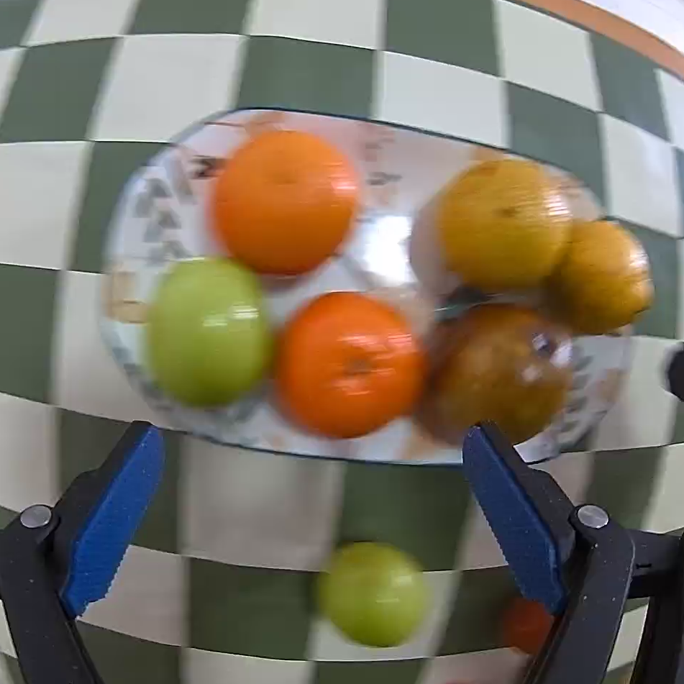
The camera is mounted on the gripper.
Input: If the small green fruit near <373, 594> and the green apple swapped places, which one would move leftward in the picture, the green apple or the small green fruit near <373, 594>?
Output: The small green fruit.
Input: Which direction, right or left, would you tug the green apple to get it farther from the middle of the image?
Output: Left.
